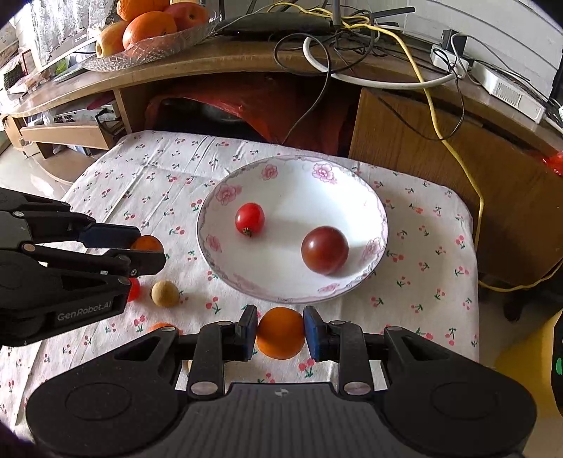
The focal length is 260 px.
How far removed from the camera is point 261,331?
0.129 metres

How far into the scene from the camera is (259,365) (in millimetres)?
198

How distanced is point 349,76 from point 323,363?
0.913 ft

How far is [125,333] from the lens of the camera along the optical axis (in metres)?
0.210

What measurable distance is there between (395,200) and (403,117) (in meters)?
0.103

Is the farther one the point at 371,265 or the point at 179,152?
the point at 179,152

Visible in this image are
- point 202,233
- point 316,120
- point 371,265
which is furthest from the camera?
point 316,120

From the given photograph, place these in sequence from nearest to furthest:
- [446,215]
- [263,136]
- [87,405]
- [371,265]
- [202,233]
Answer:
1. [87,405]
2. [371,265]
3. [202,233]
4. [446,215]
5. [263,136]

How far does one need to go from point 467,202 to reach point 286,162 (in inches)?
10.05

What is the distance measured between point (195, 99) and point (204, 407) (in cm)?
45.3

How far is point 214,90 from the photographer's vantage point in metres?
0.376

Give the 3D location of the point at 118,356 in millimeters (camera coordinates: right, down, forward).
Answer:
(-50, 33, 64)

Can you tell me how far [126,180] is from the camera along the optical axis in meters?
0.328

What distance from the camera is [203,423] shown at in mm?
44

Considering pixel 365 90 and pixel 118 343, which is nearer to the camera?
pixel 118 343

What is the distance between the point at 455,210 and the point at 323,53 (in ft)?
0.817

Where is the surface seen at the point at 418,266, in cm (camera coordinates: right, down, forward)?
(14.0, 1.8, 24.2)

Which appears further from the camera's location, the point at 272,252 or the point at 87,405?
the point at 272,252

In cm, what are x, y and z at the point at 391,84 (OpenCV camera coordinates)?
(11.5, -17.0, 21.5)

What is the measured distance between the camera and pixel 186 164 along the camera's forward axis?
0.339m

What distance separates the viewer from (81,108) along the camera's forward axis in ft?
1.304

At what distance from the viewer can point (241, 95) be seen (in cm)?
36.2

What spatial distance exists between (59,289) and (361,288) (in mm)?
228
